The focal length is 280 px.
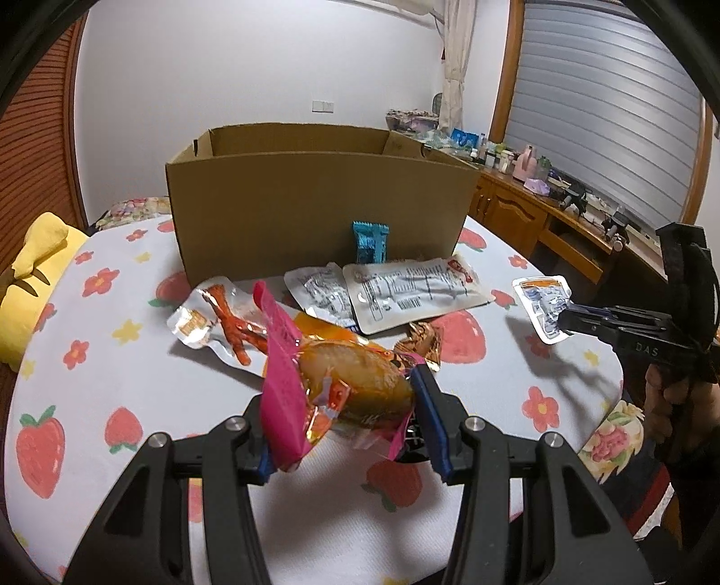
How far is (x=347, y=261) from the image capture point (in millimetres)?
283

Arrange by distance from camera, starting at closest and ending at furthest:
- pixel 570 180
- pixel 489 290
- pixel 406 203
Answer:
1. pixel 406 203
2. pixel 489 290
3. pixel 570 180

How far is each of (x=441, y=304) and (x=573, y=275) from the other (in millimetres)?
1364

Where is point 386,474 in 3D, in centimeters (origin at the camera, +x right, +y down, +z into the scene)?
(1.7, 10.4, 13.9)

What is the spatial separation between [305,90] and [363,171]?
1.979m

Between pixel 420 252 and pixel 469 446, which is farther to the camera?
pixel 420 252

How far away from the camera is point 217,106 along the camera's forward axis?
1.374 meters

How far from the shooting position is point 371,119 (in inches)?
75.40

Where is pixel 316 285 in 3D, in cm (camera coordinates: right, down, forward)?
(-3.6, -1.1, 23.4)

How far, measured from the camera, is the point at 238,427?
0.071 m

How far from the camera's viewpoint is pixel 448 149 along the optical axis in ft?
5.257

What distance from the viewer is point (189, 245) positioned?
20.6cm

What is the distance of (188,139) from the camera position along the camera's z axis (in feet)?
4.663

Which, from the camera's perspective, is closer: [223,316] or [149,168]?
[223,316]

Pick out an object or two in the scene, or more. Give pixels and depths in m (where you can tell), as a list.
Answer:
- chicken-foot pack [221, 320]: 0.190 m
- yellow cushion [32, 279]
- blue wrapper [370, 241]: 0.252 m
- open cardboard box [315, 203]: 0.224 m
- gold wrapper [423, 338]: 0.213 m
- pink-edged snack pack [342, 383]: 0.091 m

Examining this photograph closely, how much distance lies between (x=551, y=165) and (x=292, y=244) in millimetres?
1847

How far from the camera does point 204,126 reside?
142.5cm

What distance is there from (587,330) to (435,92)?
2.592 metres
